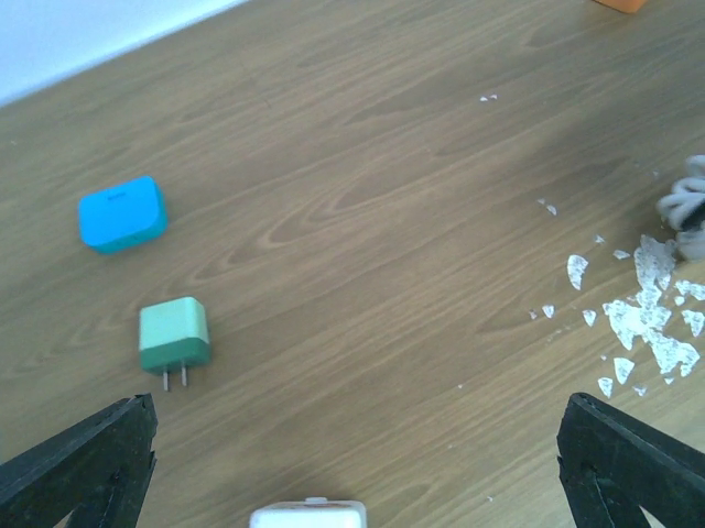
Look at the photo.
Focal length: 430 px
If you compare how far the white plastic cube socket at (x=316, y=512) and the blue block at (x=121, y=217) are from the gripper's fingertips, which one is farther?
The blue block
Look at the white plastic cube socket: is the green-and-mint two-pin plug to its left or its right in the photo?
Left
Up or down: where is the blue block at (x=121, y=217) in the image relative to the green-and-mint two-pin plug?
Up
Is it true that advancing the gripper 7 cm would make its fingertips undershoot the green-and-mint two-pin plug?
Yes
